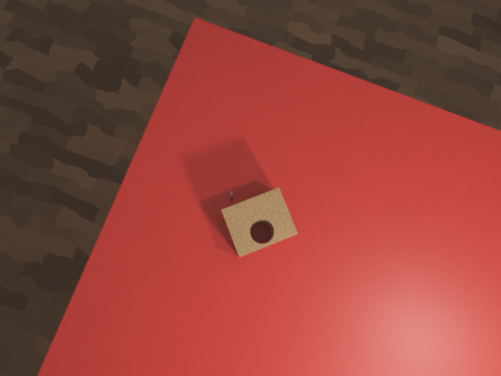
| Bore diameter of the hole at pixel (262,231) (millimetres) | 42 |
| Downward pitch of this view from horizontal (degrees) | 80 |
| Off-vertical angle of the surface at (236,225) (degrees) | 90 |
